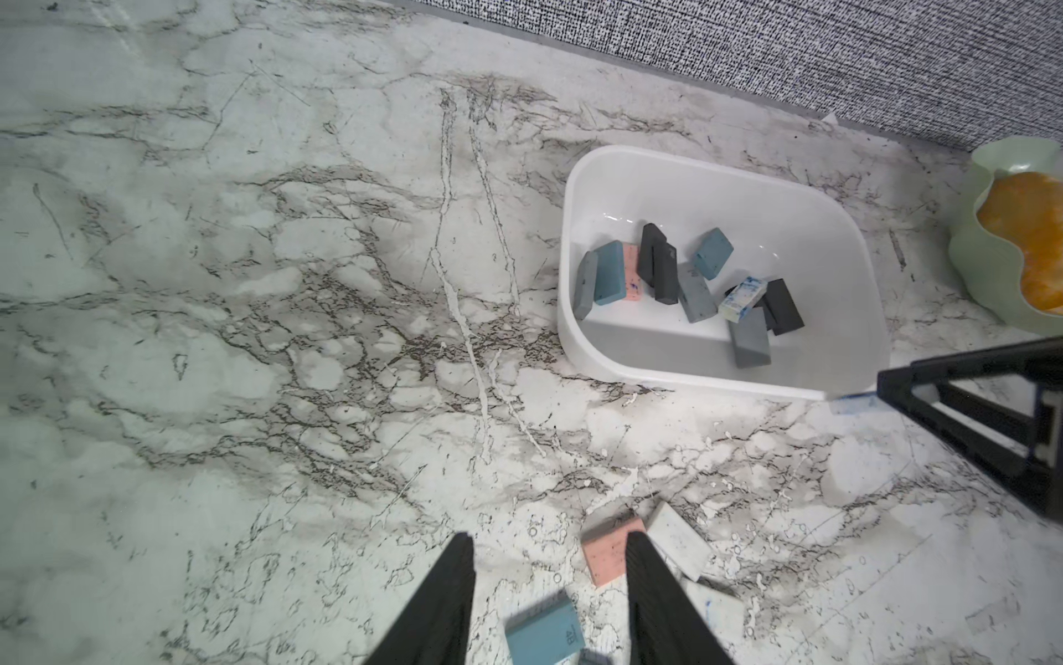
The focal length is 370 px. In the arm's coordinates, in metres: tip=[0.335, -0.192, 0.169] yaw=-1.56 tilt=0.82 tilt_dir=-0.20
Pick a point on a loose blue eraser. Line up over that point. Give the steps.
Loose blue eraser: pixel (544, 630)
Where the gripper would land: (489, 503)
Offset right in the image ~ 0.034 m
Offset up in the image ~ -0.065 m
Image right, in the arm's axes = (cos(yaw), sin(yaw)) = (cos(-1.56), sin(-1.56)) = (0.011, -1.000)
Image up, in the arm's axes = (-sin(yaw), cos(yaw)) = (1.000, 0.011)
Move = offset right * image right + offset up * image up = 0.034 * (0.011, -1.000) + (-0.065) * (1.000, 0.011) = (-0.065, -0.035) m
Goal = tip + move = (0.335, -0.192) + (-0.065, -0.035) = (0.270, -0.227) m
Length of the move = sqrt((-0.065)**2 + (-0.035)**2) = 0.074 m
Already lined up (within 0.02 m)? 0.074 >= 0.02, so no
